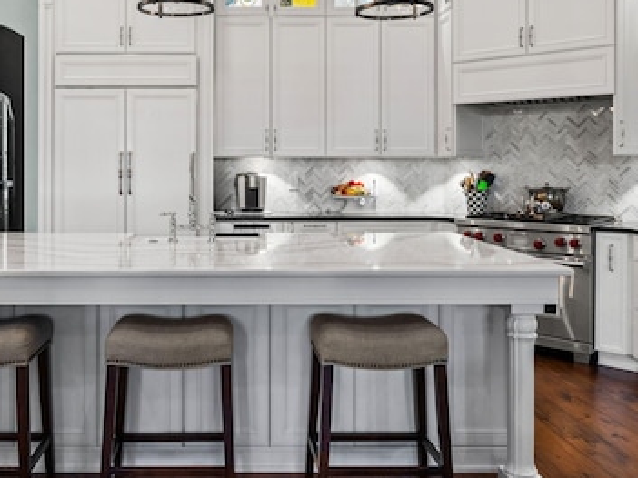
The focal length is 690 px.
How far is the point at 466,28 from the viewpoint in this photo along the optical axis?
16.5 ft

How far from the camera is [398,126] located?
5.38 meters

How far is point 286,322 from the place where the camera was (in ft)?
9.40

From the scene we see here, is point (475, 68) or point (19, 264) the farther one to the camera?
point (475, 68)

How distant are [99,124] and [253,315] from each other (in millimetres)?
2590

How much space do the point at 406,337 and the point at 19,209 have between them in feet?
16.8

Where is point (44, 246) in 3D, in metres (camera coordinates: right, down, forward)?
(-1.22, 0.04, 2.96)

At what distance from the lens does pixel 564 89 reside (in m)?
4.71

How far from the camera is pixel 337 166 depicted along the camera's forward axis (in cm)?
569

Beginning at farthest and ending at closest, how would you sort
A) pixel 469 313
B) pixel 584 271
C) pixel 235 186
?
1. pixel 235 186
2. pixel 584 271
3. pixel 469 313

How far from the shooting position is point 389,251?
2.95 m

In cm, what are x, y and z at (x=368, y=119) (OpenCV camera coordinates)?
(37, -92, 535)

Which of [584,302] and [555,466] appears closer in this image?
[555,466]

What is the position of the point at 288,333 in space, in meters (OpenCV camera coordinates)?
(-0.13, 0.38, 2.87)

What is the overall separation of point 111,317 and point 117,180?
7.44 ft

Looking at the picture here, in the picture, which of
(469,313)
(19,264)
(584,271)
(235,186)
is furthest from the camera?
(235,186)

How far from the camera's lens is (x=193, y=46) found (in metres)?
4.84

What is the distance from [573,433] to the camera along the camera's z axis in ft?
11.6

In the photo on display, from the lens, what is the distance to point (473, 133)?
541cm

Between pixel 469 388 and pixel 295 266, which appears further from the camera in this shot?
pixel 469 388

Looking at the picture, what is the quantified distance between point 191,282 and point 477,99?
10.7 ft

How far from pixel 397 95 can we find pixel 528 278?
2978 millimetres

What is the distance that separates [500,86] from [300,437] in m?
3.06
